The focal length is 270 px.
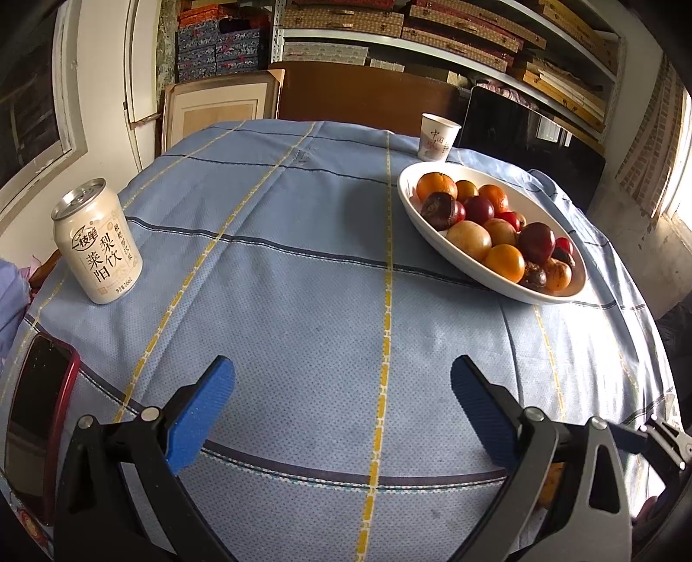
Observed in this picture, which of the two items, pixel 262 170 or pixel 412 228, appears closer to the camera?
pixel 412 228

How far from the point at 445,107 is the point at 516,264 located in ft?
3.921

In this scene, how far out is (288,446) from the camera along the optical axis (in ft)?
0.408

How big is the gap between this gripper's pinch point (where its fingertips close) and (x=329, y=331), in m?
0.048

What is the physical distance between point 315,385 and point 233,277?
0.108 m

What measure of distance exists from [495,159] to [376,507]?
686 millimetres

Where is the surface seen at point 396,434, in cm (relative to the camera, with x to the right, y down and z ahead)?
(3.2, 8.6, 13.5)

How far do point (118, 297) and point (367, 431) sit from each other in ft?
0.711

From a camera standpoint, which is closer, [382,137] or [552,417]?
[552,417]

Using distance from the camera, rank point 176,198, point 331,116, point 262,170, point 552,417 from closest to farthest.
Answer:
point 552,417, point 176,198, point 262,170, point 331,116

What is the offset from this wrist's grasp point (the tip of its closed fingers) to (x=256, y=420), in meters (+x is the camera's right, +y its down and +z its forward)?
(-0.048, 0.042, 0.001)

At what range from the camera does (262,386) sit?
0.479 feet

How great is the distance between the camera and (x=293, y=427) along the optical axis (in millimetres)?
132

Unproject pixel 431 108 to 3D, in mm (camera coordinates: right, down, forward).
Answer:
(421, -833, 1004)

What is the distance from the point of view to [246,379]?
14.7cm

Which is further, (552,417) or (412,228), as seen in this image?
(412,228)

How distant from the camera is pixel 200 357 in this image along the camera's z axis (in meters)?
0.151

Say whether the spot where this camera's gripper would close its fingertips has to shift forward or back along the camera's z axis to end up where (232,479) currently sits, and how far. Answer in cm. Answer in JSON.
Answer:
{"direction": "back", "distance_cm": 2.5}

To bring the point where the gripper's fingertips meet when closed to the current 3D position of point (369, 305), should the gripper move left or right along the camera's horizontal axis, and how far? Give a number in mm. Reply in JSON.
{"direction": "right", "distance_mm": 20}

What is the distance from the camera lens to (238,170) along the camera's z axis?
0.322m

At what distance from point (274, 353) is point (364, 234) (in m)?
0.143

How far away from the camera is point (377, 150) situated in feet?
1.421

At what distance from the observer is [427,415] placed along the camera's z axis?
14.4cm

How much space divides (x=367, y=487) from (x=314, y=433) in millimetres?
43

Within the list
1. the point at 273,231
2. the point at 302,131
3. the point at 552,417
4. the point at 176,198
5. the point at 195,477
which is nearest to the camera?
the point at 195,477

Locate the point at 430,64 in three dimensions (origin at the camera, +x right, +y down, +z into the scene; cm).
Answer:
(43.6, -109.7, 92.5)

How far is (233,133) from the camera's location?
432mm
